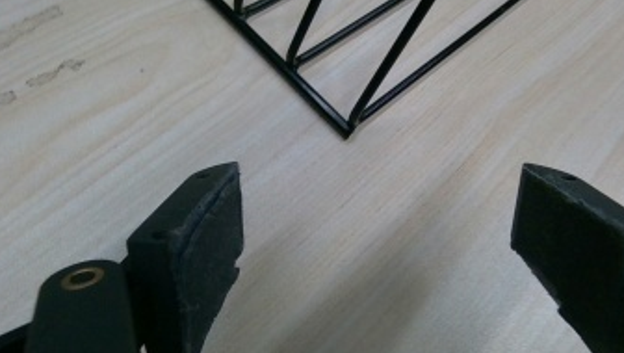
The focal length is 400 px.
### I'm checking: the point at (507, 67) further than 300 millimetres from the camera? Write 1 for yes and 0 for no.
0

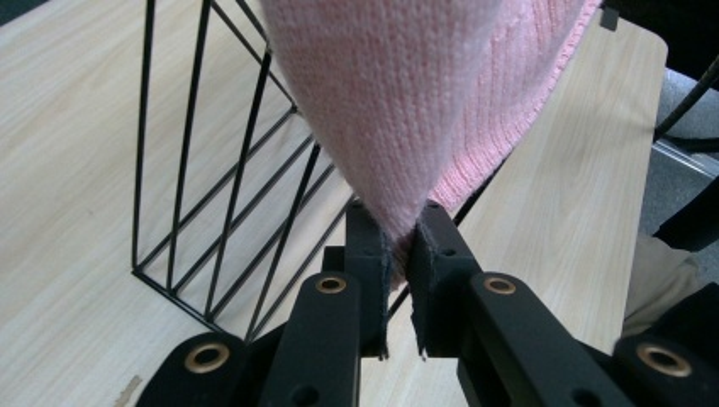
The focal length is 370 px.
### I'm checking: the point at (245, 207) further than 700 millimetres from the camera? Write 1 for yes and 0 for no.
0

